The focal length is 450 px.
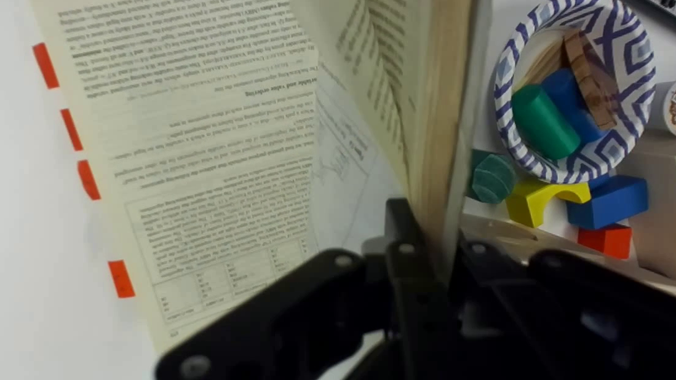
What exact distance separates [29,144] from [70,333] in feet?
0.444

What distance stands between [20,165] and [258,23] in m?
0.184

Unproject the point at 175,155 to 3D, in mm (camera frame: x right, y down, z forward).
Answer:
(-113, -24, 313)

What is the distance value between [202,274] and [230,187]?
68 millimetres

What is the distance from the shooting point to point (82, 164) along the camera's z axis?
0.301 meters

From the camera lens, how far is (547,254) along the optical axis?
0.123 metres

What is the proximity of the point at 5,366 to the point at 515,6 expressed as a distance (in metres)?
0.468

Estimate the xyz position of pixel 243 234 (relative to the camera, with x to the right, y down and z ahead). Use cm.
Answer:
(-7.0, 3.3, 33.3)

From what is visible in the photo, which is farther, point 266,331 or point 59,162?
point 59,162

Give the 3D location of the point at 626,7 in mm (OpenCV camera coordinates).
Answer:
(228, -145, 357)

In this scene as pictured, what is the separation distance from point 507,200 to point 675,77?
0.657ft

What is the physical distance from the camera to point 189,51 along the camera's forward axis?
0.304 meters

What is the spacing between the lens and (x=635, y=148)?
406mm

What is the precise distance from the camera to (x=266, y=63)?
0.317 metres

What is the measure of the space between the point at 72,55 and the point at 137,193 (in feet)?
0.321

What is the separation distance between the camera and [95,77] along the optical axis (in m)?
0.293

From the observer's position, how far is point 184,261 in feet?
1.067

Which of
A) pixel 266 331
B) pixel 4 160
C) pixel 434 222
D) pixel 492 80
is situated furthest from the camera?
pixel 492 80

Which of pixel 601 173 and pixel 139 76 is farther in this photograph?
pixel 601 173

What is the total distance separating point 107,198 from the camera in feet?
1.008

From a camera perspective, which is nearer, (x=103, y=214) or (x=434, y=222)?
(x=434, y=222)

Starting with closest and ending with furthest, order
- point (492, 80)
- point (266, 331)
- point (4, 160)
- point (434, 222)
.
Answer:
1. point (266, 331)
2. point (434, 222)
3. point (4, 160)
4. point (492, 80)

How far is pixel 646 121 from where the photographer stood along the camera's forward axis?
385mm
